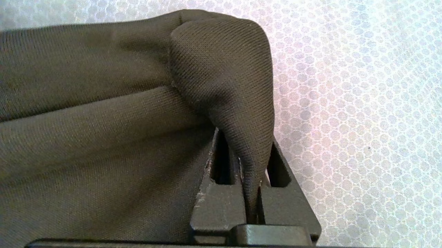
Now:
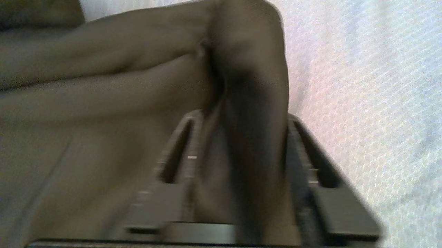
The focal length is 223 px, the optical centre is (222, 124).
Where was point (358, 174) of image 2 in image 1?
[390, 208]
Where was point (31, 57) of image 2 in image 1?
out of view
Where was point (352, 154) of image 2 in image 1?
[376, 179]
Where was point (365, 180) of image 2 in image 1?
[402, 216]
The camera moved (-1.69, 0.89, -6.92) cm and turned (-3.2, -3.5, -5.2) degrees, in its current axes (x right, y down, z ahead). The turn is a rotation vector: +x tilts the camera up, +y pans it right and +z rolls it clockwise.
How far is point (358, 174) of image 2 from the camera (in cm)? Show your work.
In image 1: (390, 208)
Lens distortion: small
With the camera's turn undone = (390, 208) rotated by (3.2, 3.5, 5.2) degrees = (400, 213)
Parallax in x = 400 - 358 = 42 px
Pixels from centre = 400 - 222 = 178 px
Depth = (focal length * move right - pixels from centre * move ahead) / parallax = (223 * (-1.69) - 178 * (-6.92)) / 42 = (-376.87 - (-1231.76)) / 42 = 854.89 / 42 = 20.4 cm
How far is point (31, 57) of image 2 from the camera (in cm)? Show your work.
In image 1: out of view, so can't triangulate
Depth by eye ~ 14.9 cm
